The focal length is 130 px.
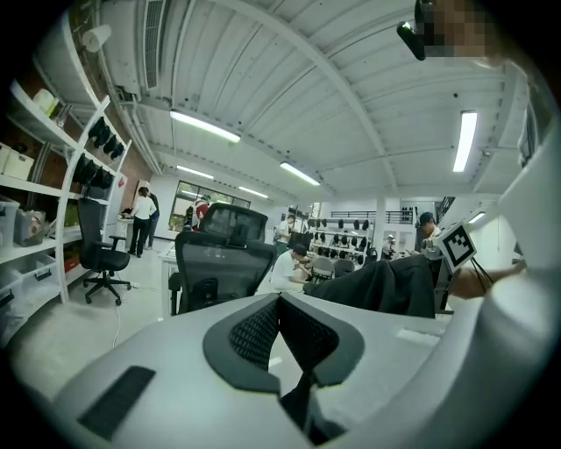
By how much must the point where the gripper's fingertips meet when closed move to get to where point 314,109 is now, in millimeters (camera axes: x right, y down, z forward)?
(489, -1756, 1430)

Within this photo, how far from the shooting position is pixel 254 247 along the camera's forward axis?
659 mm

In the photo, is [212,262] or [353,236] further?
[353,236]

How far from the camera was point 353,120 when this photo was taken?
1.539 m

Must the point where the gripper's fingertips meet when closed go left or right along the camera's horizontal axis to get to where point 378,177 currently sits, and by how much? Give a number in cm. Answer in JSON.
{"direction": "right", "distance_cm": 246.9}

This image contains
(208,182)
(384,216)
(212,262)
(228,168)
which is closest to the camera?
(212,262)

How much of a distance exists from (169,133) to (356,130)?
13.288ft

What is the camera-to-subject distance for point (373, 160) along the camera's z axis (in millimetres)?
2147

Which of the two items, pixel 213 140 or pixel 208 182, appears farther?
pixel 208 182

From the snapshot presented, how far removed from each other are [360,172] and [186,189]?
5918 millimetres

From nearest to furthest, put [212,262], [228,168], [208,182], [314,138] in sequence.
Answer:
1. [212,262]
2. [314,138]
3. [228,168]
4. [208,182]

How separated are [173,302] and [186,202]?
5071 millimetres

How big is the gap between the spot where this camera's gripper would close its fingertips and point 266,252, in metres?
0.607

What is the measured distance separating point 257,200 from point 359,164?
4.408m

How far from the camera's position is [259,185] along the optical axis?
4.891 meters

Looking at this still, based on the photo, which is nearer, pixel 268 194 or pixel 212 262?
pixel 212 262

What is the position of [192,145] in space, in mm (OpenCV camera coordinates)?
(-2348, -2157, 2852)

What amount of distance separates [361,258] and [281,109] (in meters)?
3.528

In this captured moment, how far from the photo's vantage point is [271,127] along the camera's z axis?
2096mm

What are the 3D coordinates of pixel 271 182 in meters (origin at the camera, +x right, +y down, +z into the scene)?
(-0.333, -1.596, 4.805)

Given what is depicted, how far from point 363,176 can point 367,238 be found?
1.597m

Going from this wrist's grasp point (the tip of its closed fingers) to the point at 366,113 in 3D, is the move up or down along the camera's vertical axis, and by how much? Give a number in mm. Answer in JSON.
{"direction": "up", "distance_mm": 1537}

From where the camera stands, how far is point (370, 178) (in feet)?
9.718

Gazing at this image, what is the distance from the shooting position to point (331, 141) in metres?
2.143

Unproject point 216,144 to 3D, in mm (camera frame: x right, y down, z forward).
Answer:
(-1580, -2008, 2789)

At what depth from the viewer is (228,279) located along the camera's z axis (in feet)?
2.151

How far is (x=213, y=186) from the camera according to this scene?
4983 mm
